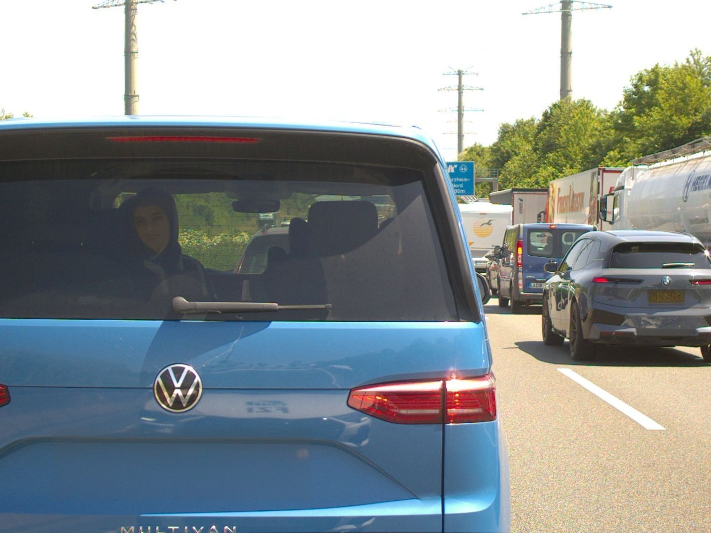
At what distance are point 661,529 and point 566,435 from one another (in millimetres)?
3771

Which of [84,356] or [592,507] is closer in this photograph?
[84,356]

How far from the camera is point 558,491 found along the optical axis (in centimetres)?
921

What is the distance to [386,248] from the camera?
4.20m

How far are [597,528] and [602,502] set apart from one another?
862mm

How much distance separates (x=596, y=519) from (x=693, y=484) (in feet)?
4.91

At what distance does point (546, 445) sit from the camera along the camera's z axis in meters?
11.4

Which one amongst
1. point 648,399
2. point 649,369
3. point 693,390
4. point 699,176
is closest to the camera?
point 648,399

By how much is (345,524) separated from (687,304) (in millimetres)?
14818

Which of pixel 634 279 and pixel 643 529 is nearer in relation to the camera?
pixel 643 529

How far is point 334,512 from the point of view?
4.08 metres

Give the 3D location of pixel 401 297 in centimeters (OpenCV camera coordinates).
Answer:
(13, 9, 423)

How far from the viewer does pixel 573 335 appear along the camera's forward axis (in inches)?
874

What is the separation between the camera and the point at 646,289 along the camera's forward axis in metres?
18.3

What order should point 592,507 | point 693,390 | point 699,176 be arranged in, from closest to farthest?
point 592,507 < point 693,390 < point 699,176

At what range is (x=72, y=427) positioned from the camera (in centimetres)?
409

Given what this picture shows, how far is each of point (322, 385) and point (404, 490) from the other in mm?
361

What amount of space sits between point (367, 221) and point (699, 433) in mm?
8538

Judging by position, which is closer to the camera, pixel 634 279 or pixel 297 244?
pixel 297 244

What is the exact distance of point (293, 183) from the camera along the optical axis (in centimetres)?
419

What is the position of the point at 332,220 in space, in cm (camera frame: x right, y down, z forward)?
(-6, -12, 419)

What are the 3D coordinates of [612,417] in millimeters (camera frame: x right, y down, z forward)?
(2238, 1305, 13242)

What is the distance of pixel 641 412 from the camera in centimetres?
1368
